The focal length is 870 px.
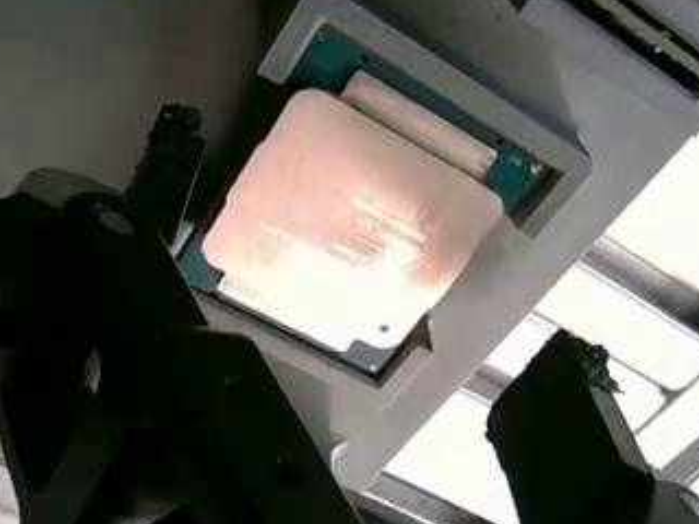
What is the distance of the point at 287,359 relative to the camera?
17.1cm

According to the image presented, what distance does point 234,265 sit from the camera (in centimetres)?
15.7

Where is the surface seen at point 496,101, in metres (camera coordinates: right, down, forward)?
(0.024, -0.026, 0.147)

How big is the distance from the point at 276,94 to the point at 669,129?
0.235 ft

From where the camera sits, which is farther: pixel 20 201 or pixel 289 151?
pixel 289 151

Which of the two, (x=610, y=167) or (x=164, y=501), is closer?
(x=164, y=501)

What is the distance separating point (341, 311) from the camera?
162 millimetres

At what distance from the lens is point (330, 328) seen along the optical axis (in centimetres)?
16.5

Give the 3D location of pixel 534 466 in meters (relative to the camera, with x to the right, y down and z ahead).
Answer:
(0.029, 0.032, 0.134)

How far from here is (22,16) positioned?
148 millimetres

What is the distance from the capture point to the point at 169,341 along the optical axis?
0.090 metres

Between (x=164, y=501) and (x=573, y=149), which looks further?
(x=573, y=149)

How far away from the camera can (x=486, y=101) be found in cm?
14.6

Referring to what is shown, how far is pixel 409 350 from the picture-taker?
0.171m

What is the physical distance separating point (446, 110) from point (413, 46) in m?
0.013

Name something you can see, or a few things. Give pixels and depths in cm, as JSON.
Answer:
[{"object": "cpu", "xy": [335, 225], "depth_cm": 15.2}]

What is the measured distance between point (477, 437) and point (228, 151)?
9.5 cm

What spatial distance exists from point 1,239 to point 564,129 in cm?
10.1
